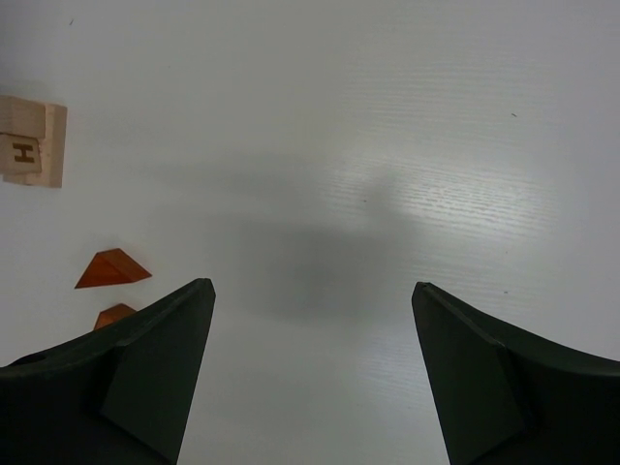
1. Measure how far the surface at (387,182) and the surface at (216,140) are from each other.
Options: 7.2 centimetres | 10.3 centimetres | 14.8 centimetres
14.8 centimetres
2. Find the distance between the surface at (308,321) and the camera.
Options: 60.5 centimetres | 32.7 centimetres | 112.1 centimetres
32.7 centimetres
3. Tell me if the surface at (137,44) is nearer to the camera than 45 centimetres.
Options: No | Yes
Yes
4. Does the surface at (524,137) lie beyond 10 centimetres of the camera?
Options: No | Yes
Yes
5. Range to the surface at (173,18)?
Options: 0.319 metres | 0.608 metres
0.319 metres
